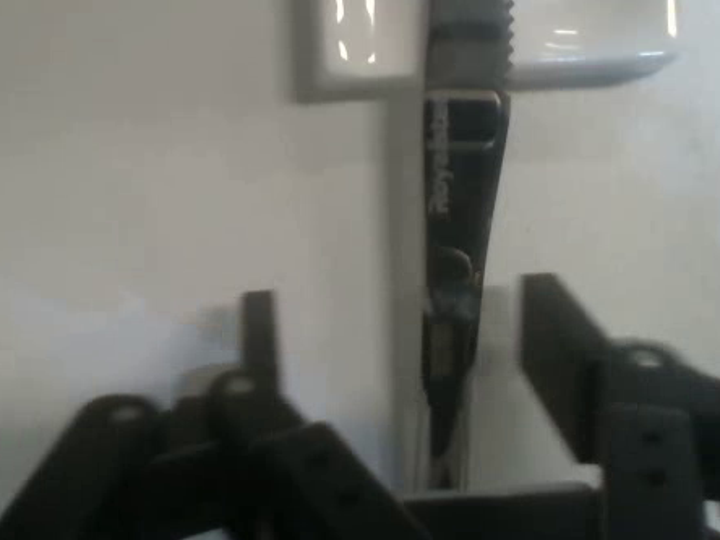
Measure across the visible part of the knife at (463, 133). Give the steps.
Actual size ~ 1.6 cm
Edge pixels: (424, 132), (507, 135)
Size in pixels = sqrt((507 - 424)**2 + (135 - 132)**2) = 83 px
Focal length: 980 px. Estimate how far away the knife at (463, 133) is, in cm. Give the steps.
Distance = focal length * actual size / size in pixels = 980 * 1.6 / 83 = 18.9 cm
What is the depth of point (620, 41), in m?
0.198
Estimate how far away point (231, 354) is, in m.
0.215
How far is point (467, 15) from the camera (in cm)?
19.8
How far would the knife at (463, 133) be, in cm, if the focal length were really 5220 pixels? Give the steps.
Distance = focal length * actual size / size in pixels = 5220 * 1.6 / 83 = 100.6 cm
